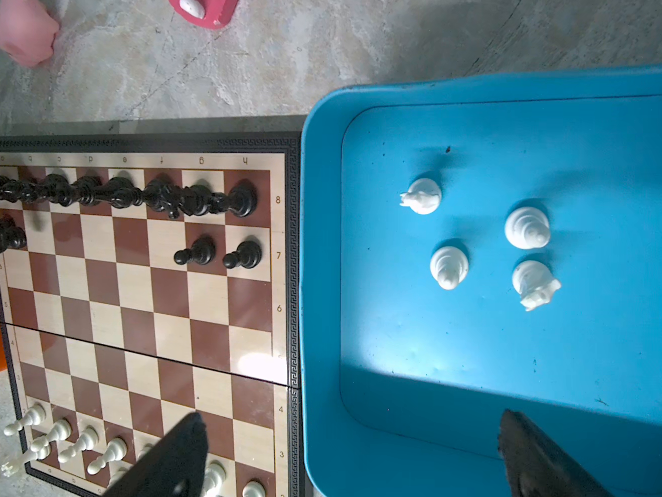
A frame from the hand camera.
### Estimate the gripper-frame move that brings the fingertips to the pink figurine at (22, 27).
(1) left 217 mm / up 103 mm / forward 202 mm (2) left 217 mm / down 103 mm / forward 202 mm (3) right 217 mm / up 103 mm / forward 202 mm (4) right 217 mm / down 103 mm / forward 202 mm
1

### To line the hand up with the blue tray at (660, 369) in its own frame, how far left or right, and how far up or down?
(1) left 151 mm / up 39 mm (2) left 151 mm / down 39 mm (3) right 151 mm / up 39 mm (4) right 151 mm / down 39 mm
4

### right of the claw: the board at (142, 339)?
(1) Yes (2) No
2

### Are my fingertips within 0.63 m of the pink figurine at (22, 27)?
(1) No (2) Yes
2

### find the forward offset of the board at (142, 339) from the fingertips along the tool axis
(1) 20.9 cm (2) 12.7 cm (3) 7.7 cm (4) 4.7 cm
2

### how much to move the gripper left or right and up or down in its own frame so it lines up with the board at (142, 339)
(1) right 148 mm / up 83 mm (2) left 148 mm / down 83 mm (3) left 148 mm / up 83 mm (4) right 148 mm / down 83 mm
2

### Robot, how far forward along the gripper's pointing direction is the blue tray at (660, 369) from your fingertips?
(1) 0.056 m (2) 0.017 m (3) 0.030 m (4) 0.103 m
1

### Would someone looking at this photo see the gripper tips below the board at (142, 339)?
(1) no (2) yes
2

